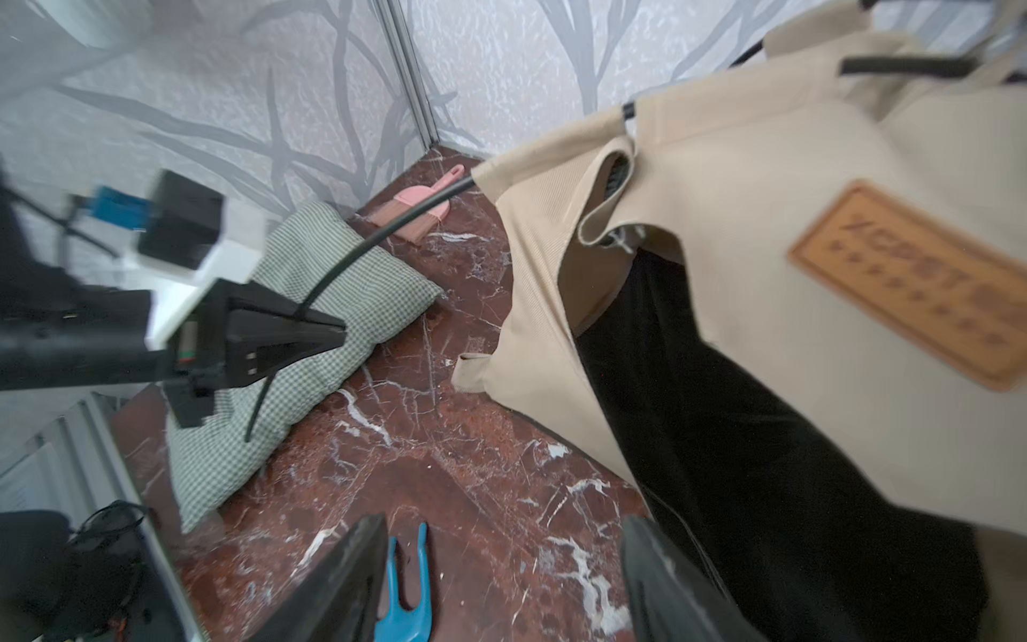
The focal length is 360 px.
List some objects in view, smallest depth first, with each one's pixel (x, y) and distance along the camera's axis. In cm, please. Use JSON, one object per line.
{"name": "green checkered pillow", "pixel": [379, 295], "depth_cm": 49.0}
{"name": "pink dustpan", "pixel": [414, 231], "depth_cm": 62.1}

